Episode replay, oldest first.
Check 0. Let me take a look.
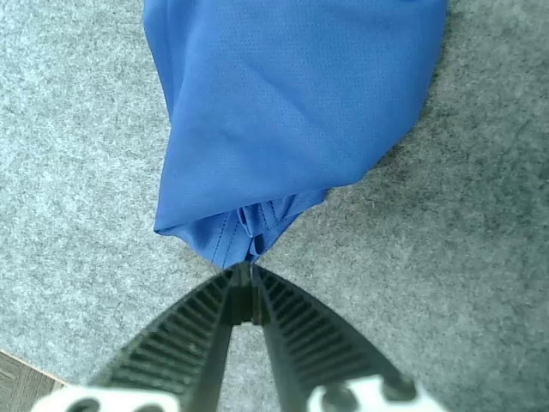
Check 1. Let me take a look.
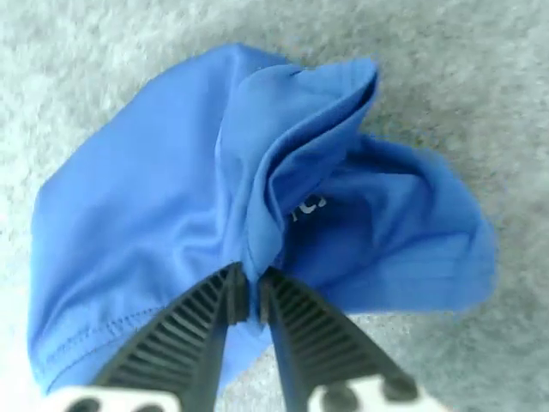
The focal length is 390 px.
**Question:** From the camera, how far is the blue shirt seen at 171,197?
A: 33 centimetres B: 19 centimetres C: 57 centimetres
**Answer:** B: 19 centimetres

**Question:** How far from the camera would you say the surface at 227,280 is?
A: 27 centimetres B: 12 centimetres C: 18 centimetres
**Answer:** B: 12 centimetres

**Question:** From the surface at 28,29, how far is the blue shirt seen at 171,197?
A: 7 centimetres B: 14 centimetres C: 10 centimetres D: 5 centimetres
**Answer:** B: 14 centimetres

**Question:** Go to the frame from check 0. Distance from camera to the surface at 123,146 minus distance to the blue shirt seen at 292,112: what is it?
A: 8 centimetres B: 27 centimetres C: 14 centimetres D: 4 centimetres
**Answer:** A: 8 centimetres

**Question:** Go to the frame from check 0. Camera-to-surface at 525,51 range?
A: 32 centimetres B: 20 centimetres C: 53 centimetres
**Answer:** B: 20 centimetres

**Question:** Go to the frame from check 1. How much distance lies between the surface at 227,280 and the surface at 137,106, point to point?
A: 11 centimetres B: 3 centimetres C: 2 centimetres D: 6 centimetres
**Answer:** A: 11 centimetres

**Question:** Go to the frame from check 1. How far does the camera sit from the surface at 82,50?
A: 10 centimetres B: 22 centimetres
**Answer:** B: 22 centimetres

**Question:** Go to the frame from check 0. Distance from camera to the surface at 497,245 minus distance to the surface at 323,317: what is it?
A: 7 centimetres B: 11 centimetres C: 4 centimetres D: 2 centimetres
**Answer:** B: 11 centimetres

